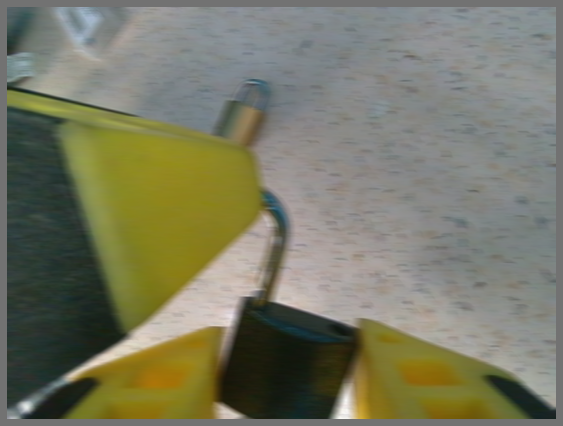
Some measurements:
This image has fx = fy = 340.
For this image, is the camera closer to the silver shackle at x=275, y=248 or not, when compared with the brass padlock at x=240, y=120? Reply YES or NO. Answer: YES
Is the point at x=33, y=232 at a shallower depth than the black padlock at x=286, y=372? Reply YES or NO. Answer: YES
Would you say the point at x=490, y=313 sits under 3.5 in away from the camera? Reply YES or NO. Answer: NO
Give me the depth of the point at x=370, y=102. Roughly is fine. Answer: ~7 in
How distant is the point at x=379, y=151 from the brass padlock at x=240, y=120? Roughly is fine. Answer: ~3 in
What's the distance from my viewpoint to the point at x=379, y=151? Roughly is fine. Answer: ~7 in
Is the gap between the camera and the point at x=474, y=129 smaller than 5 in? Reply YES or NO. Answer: NO
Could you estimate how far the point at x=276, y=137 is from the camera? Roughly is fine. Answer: ~8 in
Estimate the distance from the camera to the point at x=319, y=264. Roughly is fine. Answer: ~7 in
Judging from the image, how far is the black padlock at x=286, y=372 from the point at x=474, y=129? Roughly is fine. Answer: ~6 in
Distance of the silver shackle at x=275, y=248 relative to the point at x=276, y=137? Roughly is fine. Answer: ~5 in
